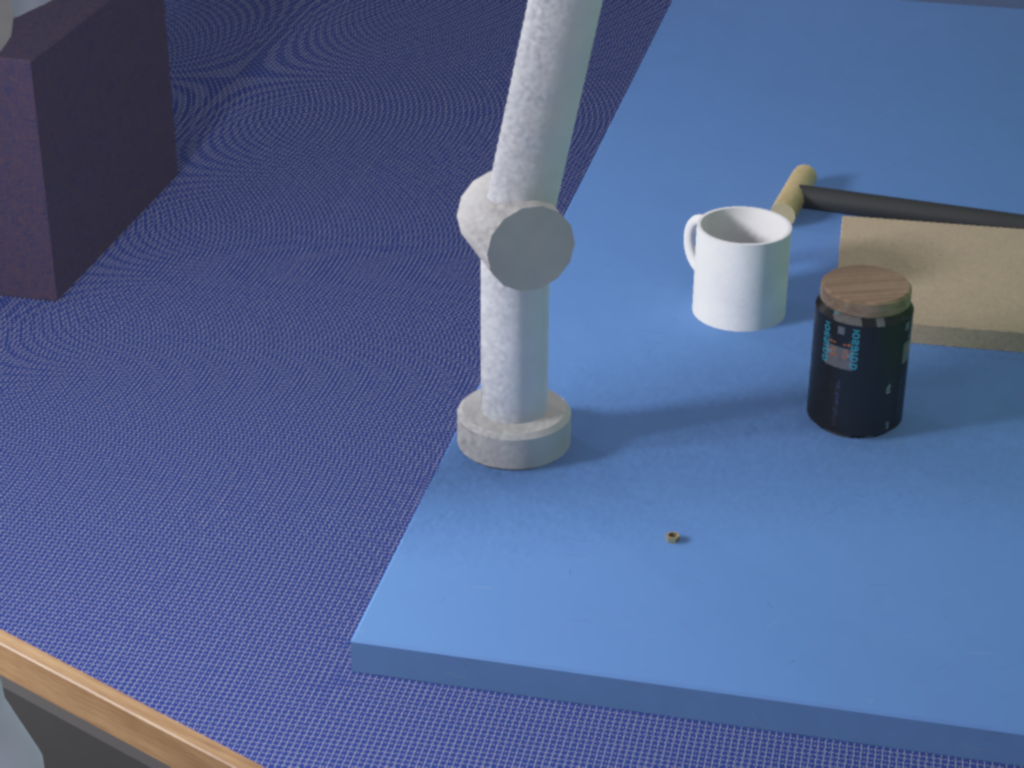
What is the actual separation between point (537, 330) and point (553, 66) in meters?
0.22

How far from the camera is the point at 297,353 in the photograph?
11.251 feet

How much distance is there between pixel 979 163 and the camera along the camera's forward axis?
225.1cm

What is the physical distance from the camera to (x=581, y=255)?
2036 millimetres

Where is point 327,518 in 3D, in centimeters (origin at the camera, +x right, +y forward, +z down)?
(-26.9, 297.5, 19.6)

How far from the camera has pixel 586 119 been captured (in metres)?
4.38

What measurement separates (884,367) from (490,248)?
0.35 metres

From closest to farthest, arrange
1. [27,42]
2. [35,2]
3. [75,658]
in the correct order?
[35,2] < [75,658] < [27,42]

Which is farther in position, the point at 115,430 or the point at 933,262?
the point at 115,430

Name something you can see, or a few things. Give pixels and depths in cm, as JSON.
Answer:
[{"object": "jar", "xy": [860, 351], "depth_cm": 167.2}, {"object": "mug", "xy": [739, 267], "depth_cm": 186.0}]

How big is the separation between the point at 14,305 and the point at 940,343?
7.010ft

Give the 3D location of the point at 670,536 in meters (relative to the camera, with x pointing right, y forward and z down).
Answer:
(0.123, 1.580, 0.118)

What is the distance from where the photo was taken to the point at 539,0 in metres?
1.52

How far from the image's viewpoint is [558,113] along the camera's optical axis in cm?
154.7

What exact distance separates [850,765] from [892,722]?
3.710 ft

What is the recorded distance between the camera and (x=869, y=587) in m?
1.52

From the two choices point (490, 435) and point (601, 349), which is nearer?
point (490, 435)

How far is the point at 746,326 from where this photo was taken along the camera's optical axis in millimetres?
1888
